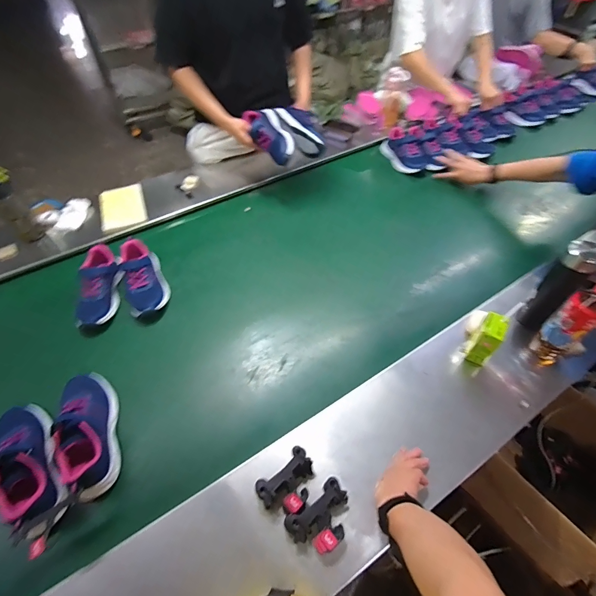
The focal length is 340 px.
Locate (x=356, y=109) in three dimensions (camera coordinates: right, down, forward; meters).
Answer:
(0.238, -0.771, 1.377)

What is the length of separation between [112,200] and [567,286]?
1.26 meters

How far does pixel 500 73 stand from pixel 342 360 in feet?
5.59

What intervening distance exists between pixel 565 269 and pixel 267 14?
107.7 centimetres

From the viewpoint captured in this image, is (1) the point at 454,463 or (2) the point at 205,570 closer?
(2) the point at 205,570

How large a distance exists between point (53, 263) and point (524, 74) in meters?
2.14

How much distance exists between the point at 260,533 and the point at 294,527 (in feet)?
0.23

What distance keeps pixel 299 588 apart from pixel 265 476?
16.4 cm

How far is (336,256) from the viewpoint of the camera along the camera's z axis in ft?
3.41

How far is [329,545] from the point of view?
1.709 ft

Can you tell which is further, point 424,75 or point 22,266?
point 424,75

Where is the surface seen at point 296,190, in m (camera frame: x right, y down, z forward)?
(-0.007, -0.385, 1.210)

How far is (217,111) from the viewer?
1.09 m

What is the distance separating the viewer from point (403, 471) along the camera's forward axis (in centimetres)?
56.1

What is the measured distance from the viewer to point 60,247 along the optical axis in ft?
3.39

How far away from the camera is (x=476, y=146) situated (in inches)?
49.78

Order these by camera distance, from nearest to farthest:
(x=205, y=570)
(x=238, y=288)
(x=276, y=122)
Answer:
1. (x=205, y=570)
2. (x=238, y=288)
3. (x=276, y=122)

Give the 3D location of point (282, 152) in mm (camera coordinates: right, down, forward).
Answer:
(-47, -438, 1015)

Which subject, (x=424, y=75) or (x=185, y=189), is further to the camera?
(x=424, y=75)

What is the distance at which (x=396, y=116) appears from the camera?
1356 mm

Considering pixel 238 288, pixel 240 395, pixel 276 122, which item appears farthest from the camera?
pixel 276 122

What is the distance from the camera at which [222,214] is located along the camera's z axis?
43.95 inches

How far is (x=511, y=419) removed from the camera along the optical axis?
65.6cm
